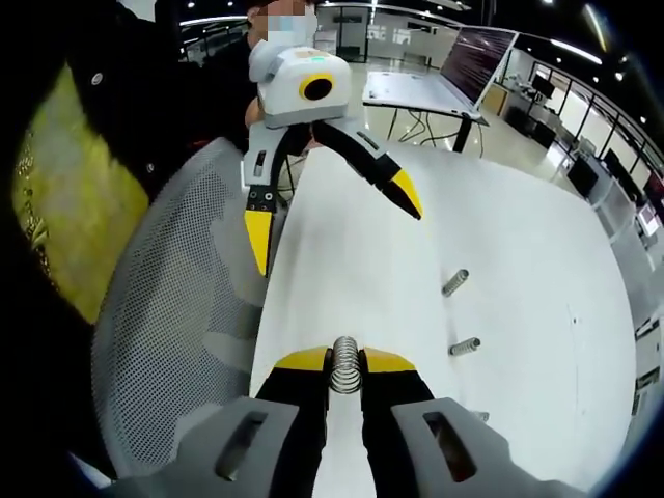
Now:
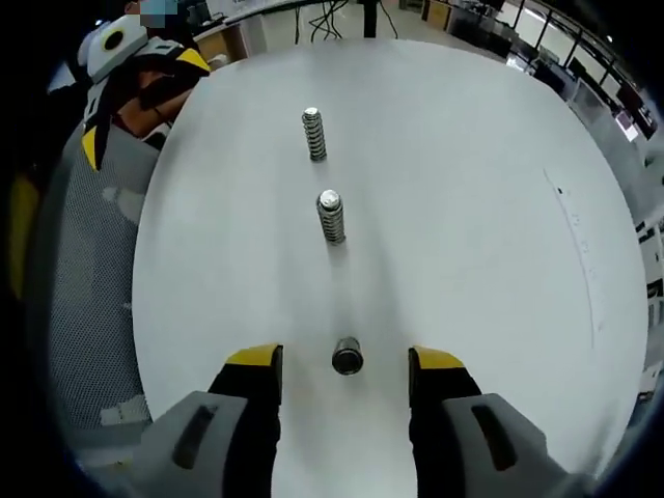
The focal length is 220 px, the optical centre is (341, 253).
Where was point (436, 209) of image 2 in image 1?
[503, 340]
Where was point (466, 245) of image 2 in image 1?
[513, 362]
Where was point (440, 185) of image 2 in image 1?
[508, 323]
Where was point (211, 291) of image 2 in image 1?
hidden
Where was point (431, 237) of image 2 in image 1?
[498, 357]
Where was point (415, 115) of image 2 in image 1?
[501, 263]
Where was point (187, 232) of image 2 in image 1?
[341, 323]
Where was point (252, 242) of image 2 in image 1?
[402, 347]
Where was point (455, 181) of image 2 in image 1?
[516, 320]
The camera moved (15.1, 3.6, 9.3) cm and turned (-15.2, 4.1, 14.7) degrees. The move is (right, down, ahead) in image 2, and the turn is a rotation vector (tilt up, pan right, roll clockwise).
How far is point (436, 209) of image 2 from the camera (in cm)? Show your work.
Match in image 1: (503, 340)
Lens distortion: too large to triangulate
Estimated depth: about 18.3 cm
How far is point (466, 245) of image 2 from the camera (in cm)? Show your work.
Match in image 1: (513, 362)
Lens distortion: too large to triangulate
Estimated depth: about 17.2 cm
